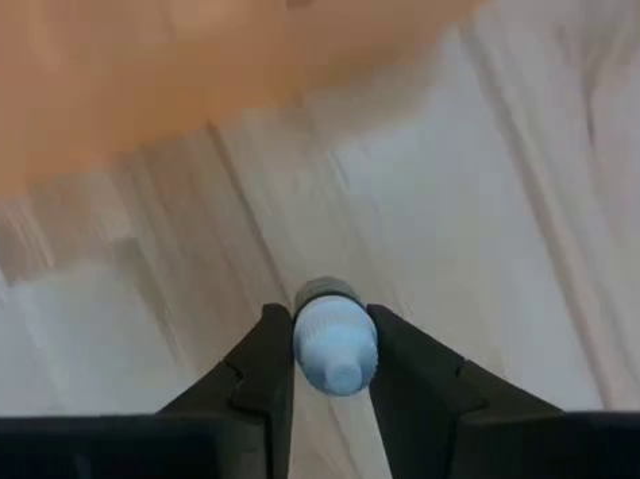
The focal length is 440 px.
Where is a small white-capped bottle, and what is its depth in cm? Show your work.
Pixel: (335, 347)
Endpoints: (295, 336), (376, 336)
Size in the image = 376 - 295 = 81 px
True size ≈ 1.6 cm
Distance from the camera = focal length × true size / size in the image = 440 × 1.6 / 81 = 8.7 cm
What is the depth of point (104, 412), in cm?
13.5
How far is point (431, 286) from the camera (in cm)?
13.0
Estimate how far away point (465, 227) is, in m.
0.129
